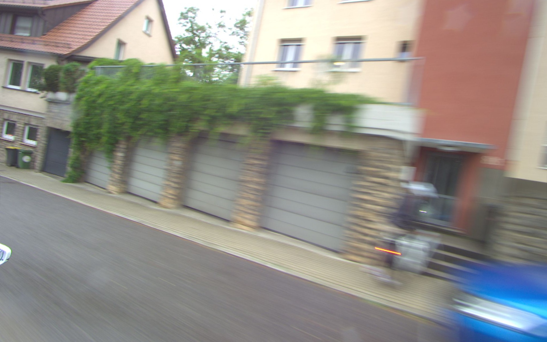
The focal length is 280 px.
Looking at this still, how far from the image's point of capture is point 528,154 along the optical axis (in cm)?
871

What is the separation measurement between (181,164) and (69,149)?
7.71 metres

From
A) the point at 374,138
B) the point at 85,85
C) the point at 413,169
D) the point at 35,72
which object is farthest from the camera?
the point at 35,72

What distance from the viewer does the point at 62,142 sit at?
41.9 feet

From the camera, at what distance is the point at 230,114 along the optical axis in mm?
7041

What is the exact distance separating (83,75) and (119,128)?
436cm

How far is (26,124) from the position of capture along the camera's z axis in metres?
14.7

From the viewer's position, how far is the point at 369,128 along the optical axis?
5.54 meters

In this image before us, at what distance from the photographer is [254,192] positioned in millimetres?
6904

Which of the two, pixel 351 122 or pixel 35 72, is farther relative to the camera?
pixel 35 72

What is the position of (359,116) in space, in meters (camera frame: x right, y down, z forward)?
(1.70, -1.19, 5.62)

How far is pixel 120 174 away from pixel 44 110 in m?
7.59

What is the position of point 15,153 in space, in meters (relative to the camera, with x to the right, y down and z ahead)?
(-12.95, -1.23, 14.04)

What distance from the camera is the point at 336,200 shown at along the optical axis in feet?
20.3

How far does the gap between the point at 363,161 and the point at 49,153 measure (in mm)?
14265

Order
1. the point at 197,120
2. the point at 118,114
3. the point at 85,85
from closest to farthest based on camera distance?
1. the point at 197,120
2. the point at 118,114
3. the point at 85,85

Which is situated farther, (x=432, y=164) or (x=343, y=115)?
(x=432, y=164)

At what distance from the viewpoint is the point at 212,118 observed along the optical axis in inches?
293

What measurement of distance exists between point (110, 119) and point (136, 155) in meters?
1.42

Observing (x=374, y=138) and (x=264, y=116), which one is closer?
(x=374, y=138)

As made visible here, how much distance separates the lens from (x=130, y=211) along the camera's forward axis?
24.9 ft

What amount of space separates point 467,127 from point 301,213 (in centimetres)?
569

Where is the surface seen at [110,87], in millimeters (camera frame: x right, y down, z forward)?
(-5798, -3098, 9896)
